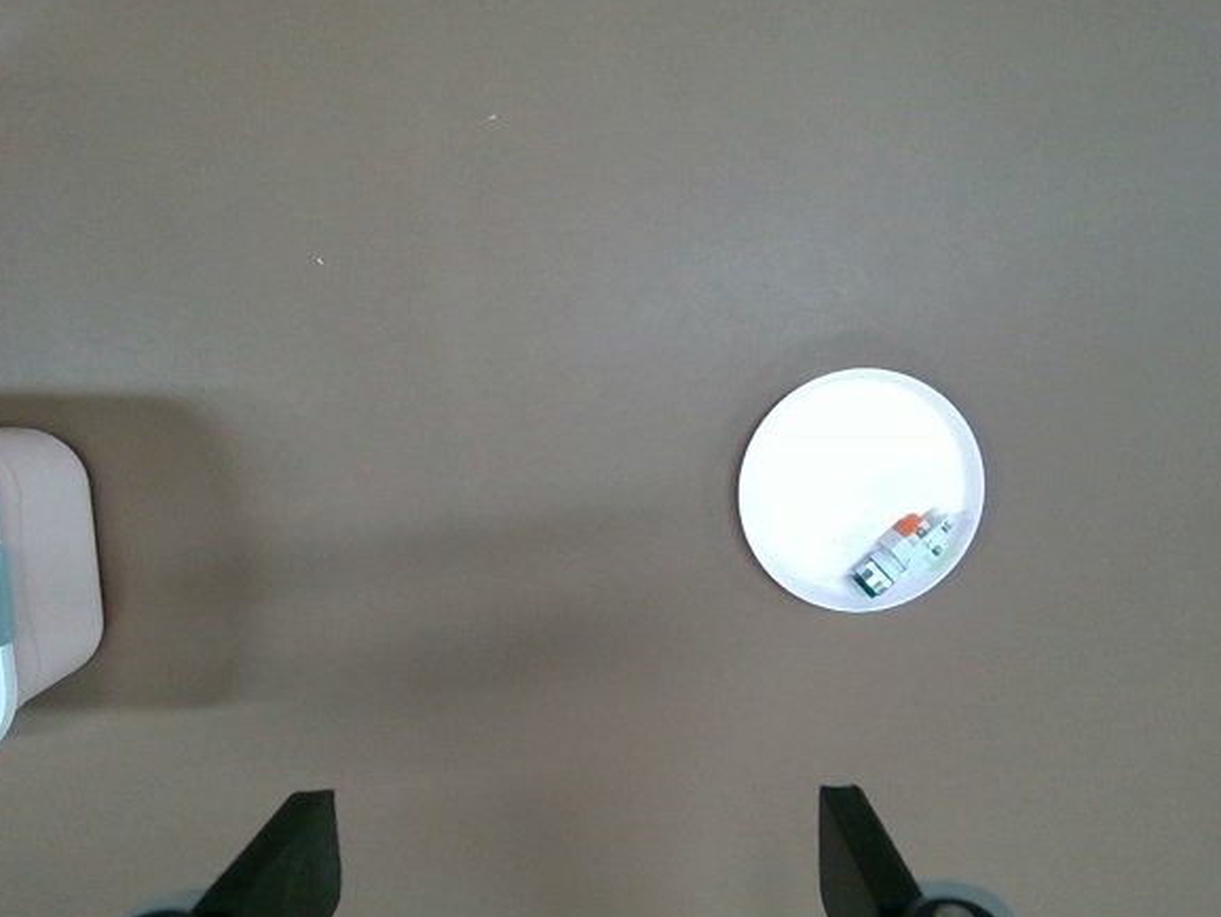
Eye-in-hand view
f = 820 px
Looking at the white plate at (x=865, y=448), how wide is it (millimetres)? Roughly is fine.
186
Give me the depth of the white plate at (x=865, y=448). Measure in millimetres. Roughly is fine.
621
